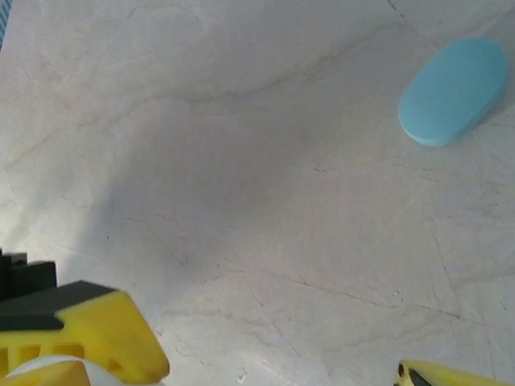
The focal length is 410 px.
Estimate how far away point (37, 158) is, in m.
0.49
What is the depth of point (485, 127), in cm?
22.8
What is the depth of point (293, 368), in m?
0.29
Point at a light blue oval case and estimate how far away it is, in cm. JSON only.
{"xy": [454, 90], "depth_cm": 21.6}
